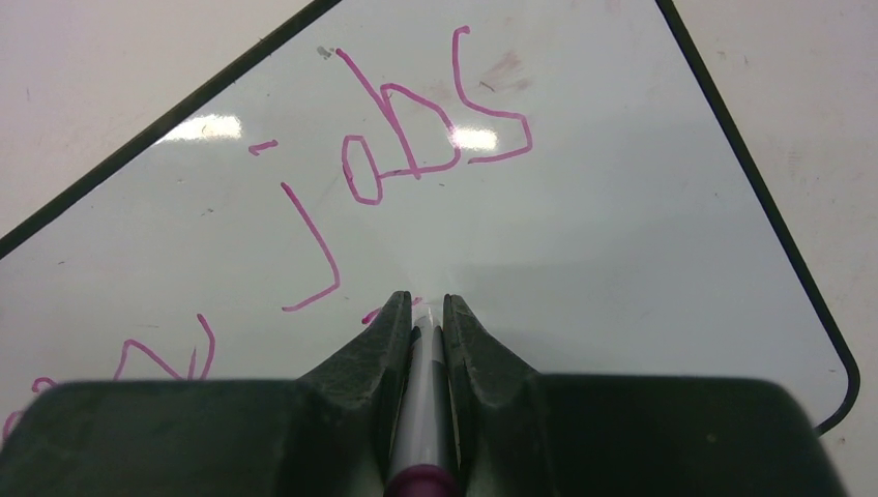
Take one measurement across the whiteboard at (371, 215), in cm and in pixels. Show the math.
Actual size ≈ 30.4 cm
Endpoints: (34, 216), (777, 214)
Size in pixels = √((777 − 34)² + (216 − 214)²) = 743 px
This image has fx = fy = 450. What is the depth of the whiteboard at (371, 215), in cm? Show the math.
Distance = focal length × actual size ÷ size in pixels = 450 × 30.4 ÷ 743 = 18.4 cm
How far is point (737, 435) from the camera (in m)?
0.031
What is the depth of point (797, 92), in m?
0.294
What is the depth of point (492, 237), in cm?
18.5
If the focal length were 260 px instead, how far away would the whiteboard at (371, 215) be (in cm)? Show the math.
Distance = focal length × actual size ÷ size in pixels = 260 × 30.4 ÷ 743 = 10.6 cm
